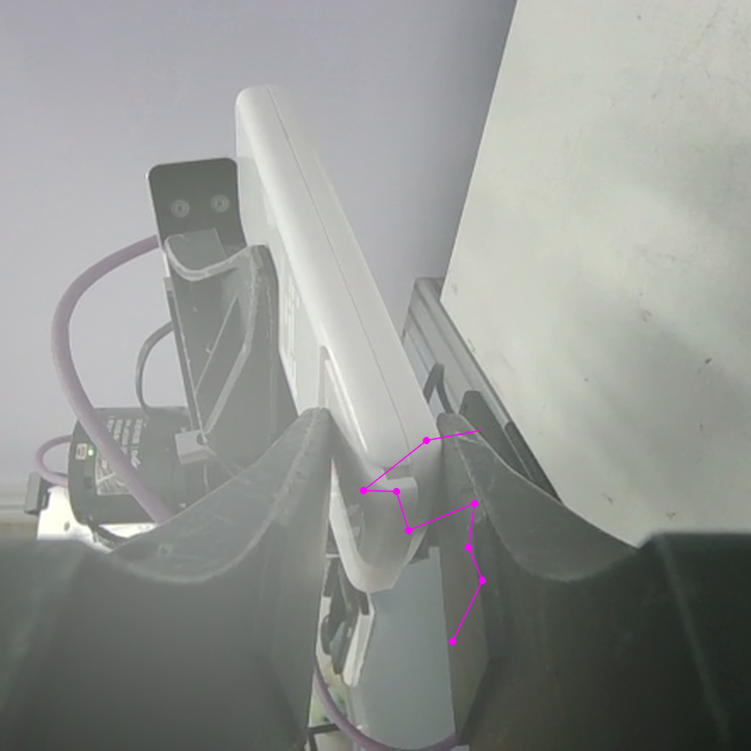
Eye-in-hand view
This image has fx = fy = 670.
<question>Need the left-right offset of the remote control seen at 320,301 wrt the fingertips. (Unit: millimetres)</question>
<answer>Left 13 millimetres.</answer>
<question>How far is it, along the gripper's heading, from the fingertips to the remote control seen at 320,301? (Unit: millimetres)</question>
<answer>15 millimetres.</answer>
